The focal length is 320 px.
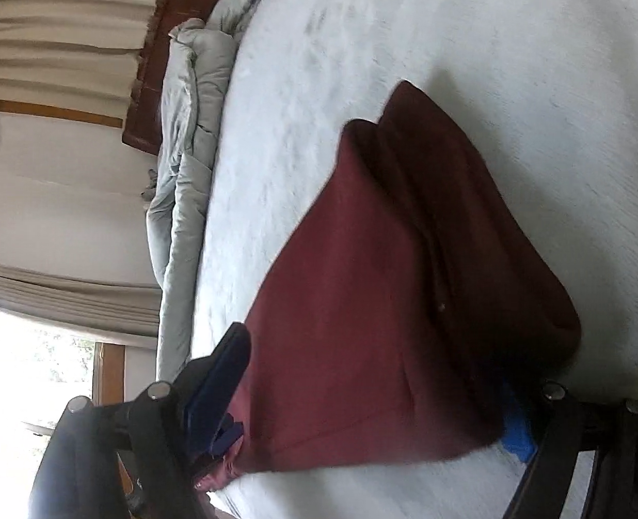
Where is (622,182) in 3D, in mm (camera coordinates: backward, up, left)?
(-57, 21, -85)

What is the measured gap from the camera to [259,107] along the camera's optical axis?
1.696ft

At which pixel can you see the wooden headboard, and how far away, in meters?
(170,12), 1.301 meters

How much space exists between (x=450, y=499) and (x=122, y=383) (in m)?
1.905

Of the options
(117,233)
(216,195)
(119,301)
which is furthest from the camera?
(117,233)

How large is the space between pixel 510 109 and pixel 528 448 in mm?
113

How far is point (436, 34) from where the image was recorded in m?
0.123

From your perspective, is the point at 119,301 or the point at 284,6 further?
the point at 119,301

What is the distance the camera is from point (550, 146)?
8.0 centimetres

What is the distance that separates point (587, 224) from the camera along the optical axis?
7.0cm

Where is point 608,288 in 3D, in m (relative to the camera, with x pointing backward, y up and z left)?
(-0.063, -0.010, -0.082)

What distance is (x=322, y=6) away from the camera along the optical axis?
0.925ft

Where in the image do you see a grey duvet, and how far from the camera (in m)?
(189, 154), 1.103 m

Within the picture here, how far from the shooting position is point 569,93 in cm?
6.9

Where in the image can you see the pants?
(396, 294)

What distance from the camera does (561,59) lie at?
0.068 meters

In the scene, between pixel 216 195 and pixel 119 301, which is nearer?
pixel 216 195

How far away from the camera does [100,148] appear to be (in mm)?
1880

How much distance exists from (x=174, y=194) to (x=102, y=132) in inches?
53.23

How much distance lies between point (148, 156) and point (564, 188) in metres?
2.511
